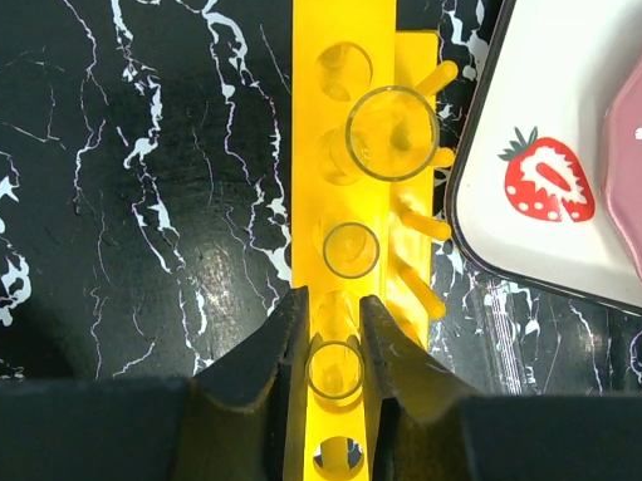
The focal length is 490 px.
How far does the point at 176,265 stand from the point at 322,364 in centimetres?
12.7

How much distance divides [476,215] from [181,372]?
197 mm

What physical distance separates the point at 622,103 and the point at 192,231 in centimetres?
25.1

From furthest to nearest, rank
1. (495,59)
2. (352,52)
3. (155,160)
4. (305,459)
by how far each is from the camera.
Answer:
1. (155,160)
2. (495,59)
3. (305,459)
4. (352,52)

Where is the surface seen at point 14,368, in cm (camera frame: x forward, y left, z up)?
(29.4, 18.0, -7.5)

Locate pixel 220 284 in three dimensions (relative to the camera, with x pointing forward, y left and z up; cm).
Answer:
(28.8, 5.8, -2.6)

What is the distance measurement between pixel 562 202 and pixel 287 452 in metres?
0.253

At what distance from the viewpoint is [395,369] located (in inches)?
3.43

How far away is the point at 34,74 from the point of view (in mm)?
270

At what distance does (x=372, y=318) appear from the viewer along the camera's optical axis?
0.393 feet

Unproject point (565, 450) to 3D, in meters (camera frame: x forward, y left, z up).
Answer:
(0.031, -0.016, -0.014)

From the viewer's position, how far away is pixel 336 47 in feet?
0.596

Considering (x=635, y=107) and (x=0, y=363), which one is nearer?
(x=635, y=107)

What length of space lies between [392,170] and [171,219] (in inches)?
5.96

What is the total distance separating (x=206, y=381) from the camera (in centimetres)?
8.1

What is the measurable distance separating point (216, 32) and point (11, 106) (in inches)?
4.66

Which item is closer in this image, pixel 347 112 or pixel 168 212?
pixel 347 112

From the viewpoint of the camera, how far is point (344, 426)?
20.4 centimetres

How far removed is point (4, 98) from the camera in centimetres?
27.1

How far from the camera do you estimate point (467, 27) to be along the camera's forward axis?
0.879ft

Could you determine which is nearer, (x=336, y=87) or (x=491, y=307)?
(x=336, y=87)

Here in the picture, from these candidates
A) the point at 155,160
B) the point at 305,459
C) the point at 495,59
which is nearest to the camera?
the point at 305,459

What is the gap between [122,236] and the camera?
0.930 ft
